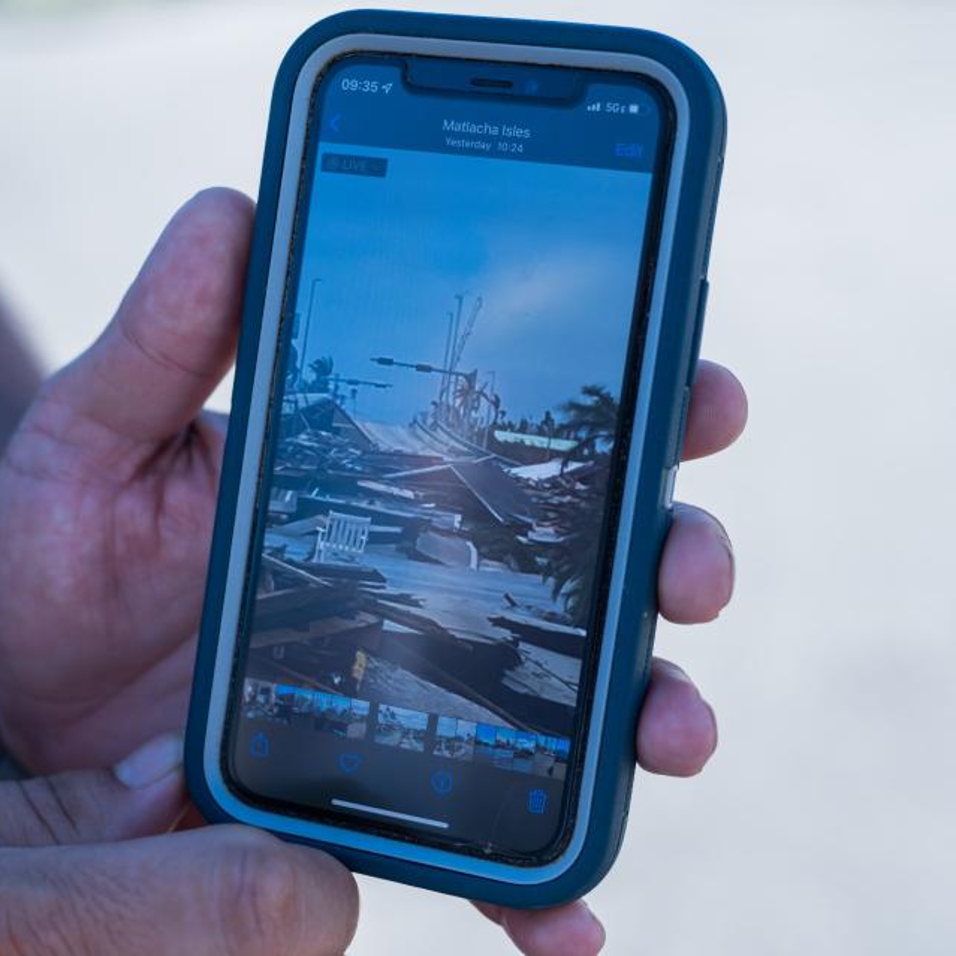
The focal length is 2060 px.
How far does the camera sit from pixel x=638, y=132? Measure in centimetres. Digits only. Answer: 36.4
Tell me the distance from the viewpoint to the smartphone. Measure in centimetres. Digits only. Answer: 36.7
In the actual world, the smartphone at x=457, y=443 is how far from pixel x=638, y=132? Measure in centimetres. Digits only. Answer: 6.4
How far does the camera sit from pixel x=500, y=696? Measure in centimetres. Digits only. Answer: 36.4
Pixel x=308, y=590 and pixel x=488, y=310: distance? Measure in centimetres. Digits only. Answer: 6.1
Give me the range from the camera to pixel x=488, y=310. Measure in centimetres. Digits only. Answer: 36.4
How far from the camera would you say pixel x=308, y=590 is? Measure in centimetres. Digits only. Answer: 37.6
